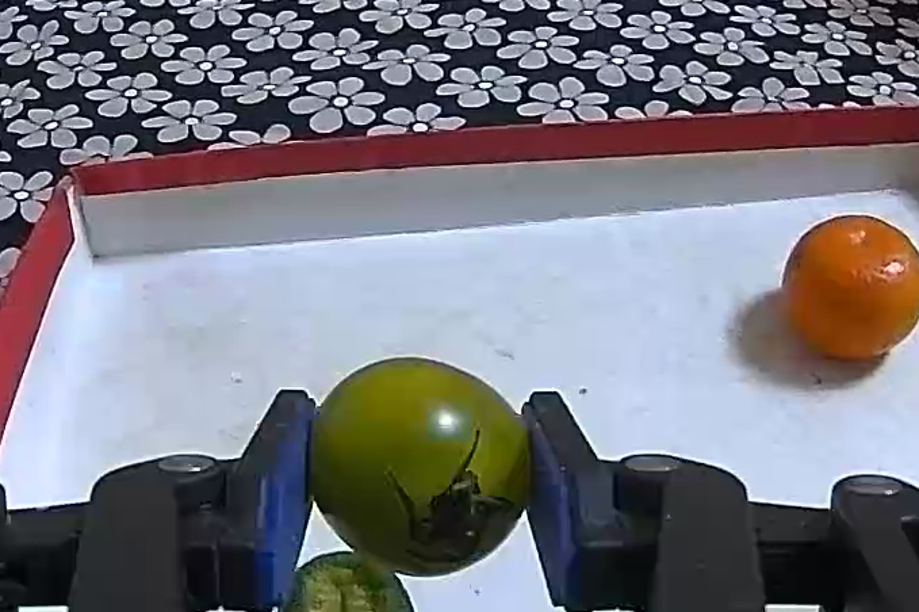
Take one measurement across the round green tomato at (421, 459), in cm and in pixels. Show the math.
True span ≈ 3.1 cm
Endpoints: (415, 575), (427, 359)
Apparent span = √((427 - 415)² + (575 - 359)²) = 216 px
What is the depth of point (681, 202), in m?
0.338
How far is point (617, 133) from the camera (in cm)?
32.6
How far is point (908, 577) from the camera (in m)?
0.073
